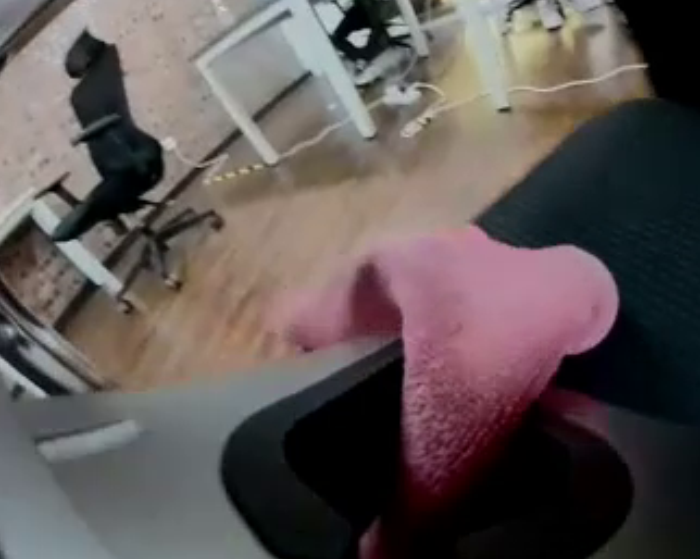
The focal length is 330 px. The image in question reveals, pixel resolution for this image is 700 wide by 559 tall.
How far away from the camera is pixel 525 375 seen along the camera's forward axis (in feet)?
0.246

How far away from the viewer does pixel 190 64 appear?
96.14 inches

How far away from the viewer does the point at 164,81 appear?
231.2 cm

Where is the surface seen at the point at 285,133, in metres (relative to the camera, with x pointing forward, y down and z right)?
(2.137, -0.965, -0.477)

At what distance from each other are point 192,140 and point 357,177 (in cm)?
210.6

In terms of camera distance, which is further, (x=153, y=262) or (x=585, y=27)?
(x=153, y=262)

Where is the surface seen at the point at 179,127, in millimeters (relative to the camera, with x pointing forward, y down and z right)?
(2503, -1152, -1482)

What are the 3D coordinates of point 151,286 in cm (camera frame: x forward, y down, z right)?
(163.1, 7.5, -98.2)

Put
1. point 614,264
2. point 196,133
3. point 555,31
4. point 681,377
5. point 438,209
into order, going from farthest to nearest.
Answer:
point 196,133 > point 555,31 > point 438,209 > point 614,264 > point 681,377

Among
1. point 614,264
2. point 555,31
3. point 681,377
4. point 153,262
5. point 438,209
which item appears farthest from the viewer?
point 153,262

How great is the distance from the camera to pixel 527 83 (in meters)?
0.980

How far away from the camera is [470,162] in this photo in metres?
0.893

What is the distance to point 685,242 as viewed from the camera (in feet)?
0.274

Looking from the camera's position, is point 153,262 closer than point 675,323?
No

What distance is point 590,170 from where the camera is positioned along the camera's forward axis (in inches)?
5.00

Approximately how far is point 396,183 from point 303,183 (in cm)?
54.4

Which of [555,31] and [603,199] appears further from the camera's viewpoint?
[555,31]

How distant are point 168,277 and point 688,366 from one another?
1.575 metres

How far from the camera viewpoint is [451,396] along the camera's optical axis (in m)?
0.079

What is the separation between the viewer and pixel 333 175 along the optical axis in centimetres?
133.7

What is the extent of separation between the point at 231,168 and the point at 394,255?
7.947 feet

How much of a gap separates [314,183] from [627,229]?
1.357 meters

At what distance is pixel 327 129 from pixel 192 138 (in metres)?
1.517
